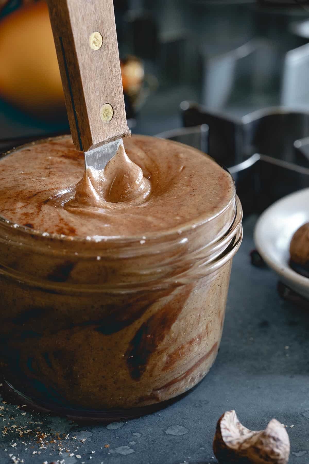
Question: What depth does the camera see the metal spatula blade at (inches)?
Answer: 11.2 inches

